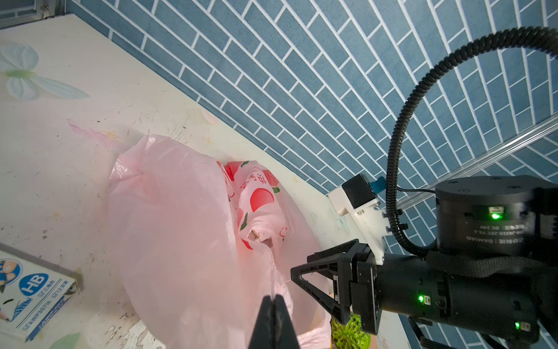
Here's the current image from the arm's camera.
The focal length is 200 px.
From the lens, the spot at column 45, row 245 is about 20.5 centimeters away.
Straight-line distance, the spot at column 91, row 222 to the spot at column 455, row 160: 103.3 centimeters.
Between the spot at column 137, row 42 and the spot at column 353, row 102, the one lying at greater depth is the spot at column 353, row 102.
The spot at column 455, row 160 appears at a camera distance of 72.7 centimeters.
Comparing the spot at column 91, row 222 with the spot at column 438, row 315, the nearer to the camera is the spot at column 438, row 315.
